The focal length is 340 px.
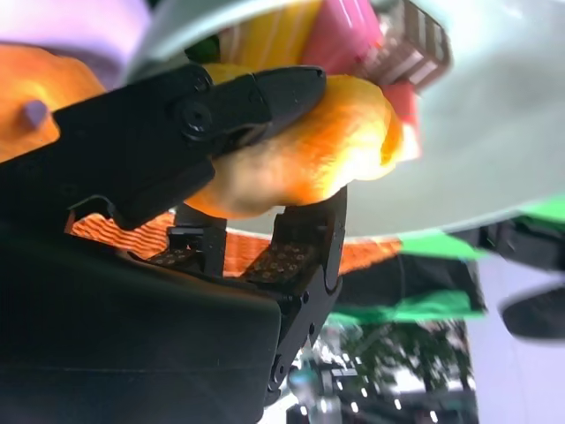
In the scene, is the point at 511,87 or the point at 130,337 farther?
the point at 511,87

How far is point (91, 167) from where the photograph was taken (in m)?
0.065

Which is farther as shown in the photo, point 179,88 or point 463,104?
point 463,104

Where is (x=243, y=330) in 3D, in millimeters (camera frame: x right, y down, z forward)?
(-10, 26, 74)

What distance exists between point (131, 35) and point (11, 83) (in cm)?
6.9

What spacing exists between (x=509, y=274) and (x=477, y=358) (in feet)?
2.138

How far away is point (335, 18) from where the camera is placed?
14.6cm

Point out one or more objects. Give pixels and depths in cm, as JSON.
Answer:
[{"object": "bread", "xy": [300, 155], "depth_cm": 10.2}]

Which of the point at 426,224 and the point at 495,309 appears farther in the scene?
the point at 495,309

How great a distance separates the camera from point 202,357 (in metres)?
0.066

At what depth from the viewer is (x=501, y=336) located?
7.439ft

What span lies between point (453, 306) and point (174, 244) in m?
1.091

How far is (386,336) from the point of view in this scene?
4.199 m

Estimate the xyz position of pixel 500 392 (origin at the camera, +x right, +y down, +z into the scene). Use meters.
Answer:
(1.397, 1.186, 2.216)

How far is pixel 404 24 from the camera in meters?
0.150

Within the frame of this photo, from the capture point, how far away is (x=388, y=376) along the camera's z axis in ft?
13.579

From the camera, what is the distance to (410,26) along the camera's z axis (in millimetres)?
153

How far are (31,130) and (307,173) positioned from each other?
176mm
